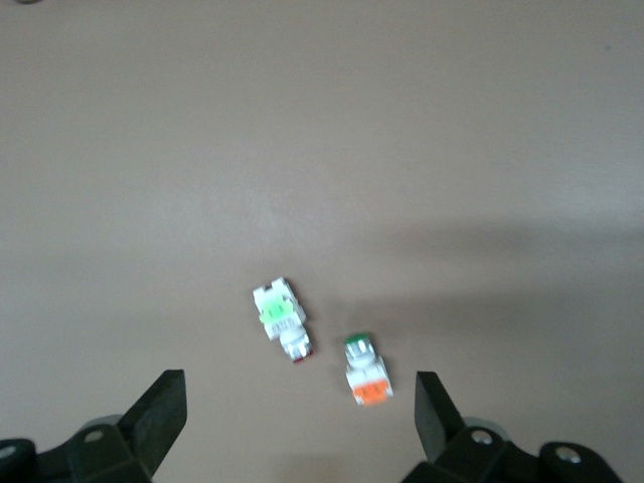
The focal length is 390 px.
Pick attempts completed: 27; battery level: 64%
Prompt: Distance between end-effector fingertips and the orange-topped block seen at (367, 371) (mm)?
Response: That's about 232 mm.

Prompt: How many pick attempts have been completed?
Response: 27 pick attempts

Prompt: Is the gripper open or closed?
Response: The gripper is open.

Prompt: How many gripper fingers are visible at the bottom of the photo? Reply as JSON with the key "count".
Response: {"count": 2}

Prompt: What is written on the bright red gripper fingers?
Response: The gripper fingers are black, not red.

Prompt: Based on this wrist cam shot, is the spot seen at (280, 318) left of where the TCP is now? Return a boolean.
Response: True

